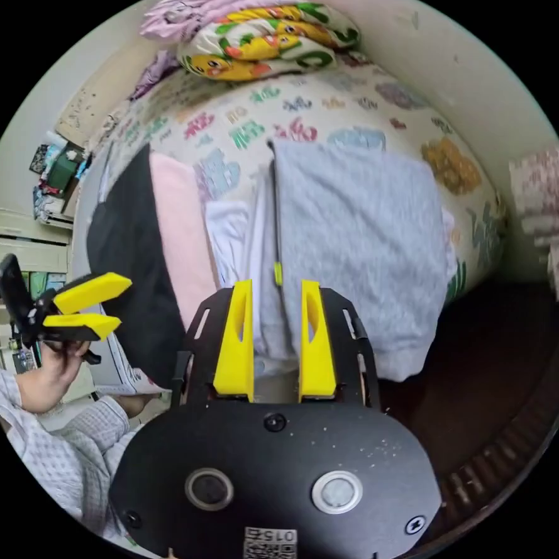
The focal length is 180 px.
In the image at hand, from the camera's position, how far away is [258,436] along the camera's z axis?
40 millimetres

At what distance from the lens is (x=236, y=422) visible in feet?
0.141

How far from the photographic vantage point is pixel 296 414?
4.6 cm

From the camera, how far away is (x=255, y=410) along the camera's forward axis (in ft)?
0.154
